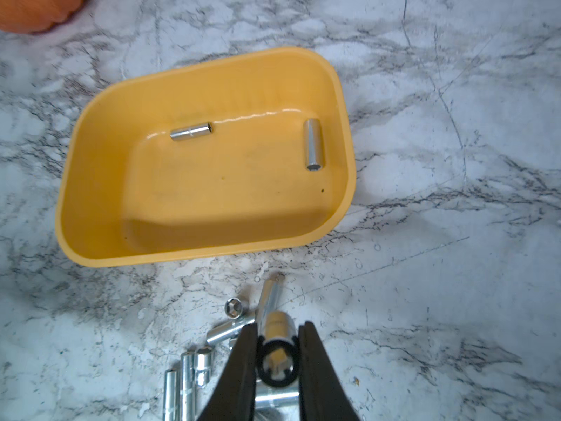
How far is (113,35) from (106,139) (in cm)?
22.3

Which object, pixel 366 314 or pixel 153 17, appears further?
pixel 153 17

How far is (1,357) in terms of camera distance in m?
0.236

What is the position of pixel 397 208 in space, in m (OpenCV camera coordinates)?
(0.108, -0.002, 0.218)

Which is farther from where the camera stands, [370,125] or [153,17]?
[153,17]

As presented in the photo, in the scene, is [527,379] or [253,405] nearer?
[253,405]

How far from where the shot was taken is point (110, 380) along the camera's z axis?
21.5cm

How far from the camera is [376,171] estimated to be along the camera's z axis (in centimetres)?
23.0

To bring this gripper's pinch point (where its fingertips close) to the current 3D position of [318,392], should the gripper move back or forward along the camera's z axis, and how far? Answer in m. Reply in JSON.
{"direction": "back", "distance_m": 0.033}

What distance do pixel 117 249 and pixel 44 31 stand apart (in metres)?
0.413

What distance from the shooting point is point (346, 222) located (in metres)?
0.222

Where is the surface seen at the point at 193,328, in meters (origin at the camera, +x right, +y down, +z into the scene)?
(-0.080, 0.101, 0.217)

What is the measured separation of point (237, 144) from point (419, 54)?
0.224 meters

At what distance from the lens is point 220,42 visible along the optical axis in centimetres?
31.2

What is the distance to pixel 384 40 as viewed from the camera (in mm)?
273

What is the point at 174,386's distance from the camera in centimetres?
20.0

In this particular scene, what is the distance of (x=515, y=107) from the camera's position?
232 mm

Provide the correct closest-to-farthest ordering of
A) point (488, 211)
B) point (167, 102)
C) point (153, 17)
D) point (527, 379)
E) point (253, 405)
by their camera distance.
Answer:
point (253, 405)
point (527, 379)
point (488, 211)
point (167, 102)
point (153, 17)

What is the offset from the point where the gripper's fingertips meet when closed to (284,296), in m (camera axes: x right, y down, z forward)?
(0.003, 0.023, 0.117)

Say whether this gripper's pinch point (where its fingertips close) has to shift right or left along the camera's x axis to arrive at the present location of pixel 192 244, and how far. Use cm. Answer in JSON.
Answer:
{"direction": "left", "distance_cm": 8.9}

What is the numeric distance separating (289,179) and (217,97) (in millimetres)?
109

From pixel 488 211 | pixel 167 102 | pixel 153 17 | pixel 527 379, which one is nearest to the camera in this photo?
pixel 527 379

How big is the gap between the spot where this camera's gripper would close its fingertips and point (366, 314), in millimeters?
131

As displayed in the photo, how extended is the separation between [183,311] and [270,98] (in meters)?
0.215

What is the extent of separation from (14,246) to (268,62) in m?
0.344

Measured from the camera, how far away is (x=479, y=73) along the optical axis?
0.246m

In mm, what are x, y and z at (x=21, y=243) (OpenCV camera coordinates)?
(-299, 36, 270)
